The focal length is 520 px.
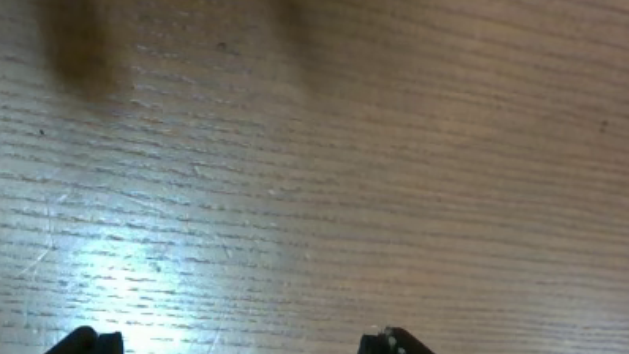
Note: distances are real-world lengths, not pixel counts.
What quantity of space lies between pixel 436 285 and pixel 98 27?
139 mm

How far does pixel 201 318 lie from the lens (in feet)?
0.526

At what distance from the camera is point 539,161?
18.3cm

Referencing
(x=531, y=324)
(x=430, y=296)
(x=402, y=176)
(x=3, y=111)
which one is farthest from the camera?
(x=531, y=324)

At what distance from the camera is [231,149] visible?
5.65 inches

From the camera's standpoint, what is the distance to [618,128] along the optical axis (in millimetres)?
190

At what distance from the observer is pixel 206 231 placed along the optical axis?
15.0 cm

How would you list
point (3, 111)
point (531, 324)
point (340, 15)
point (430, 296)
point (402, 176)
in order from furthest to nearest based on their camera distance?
point (531, 324)
point (430, 296)
point (402, 176)
point (340, 15)
point (3, 111)

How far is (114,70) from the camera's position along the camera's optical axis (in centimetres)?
12.5

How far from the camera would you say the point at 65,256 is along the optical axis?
0.451ft

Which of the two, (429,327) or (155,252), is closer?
(155,252)

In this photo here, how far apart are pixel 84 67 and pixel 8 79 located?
0.73 inches

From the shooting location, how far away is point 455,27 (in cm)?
15.4

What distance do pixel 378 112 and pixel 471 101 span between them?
3.1 centimetres

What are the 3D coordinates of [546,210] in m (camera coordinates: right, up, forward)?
(0.080, -0.012, 0.192)

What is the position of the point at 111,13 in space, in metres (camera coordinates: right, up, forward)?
(-0.050, 0.040, 0.120)

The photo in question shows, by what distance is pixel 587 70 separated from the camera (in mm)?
176

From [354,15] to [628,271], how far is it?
0.158 meters

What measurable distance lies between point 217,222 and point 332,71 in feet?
0.179

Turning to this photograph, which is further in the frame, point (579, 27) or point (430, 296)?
point (430, 296)

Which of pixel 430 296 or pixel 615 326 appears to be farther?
pixel 615 326

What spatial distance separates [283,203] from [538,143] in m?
0.088

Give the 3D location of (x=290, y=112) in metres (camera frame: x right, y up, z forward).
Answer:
(-0.007, 0.018, 0.146)
